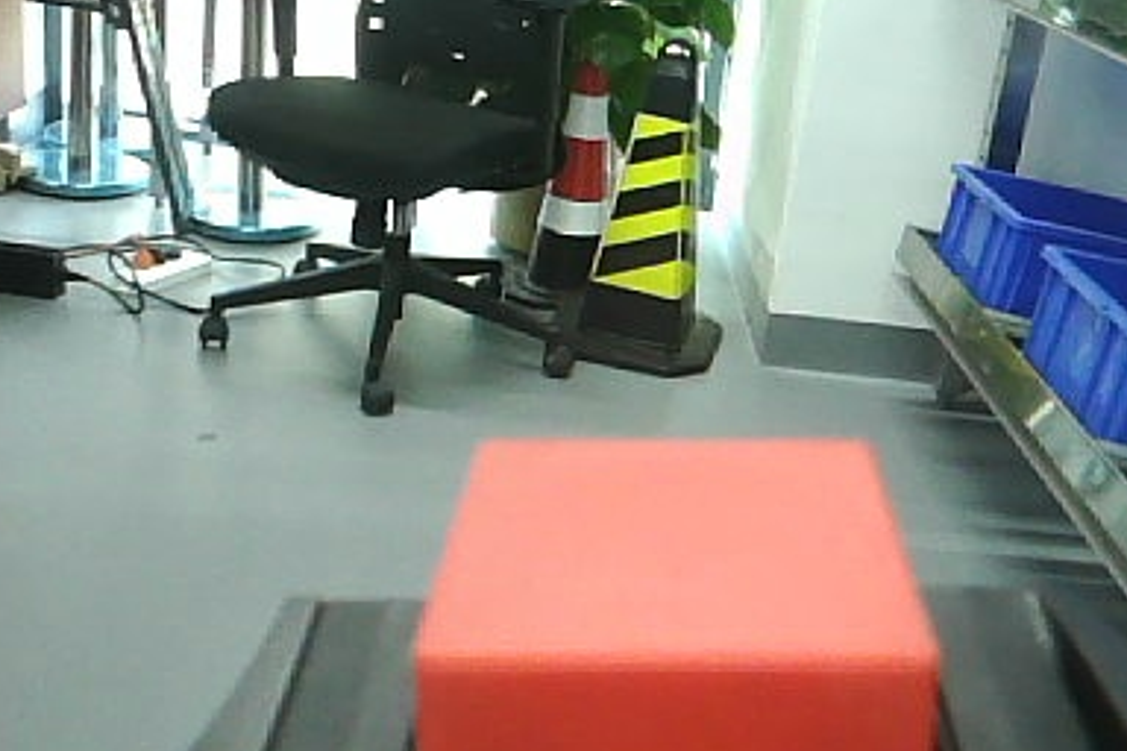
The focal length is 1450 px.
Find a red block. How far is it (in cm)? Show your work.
Position in the image: (679, 652)
Edge pixels: (418, 743), (931, 743)
Span in the image = 931 - 418 = 513 px
Real span ≈ 3.0 cm
Distance from the camera = focal length × real span / span in the image = 1450 × 3.0 / 513 = 8.5 cm
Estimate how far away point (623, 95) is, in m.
3.013
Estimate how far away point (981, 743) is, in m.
0.089
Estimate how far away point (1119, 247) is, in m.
2.194
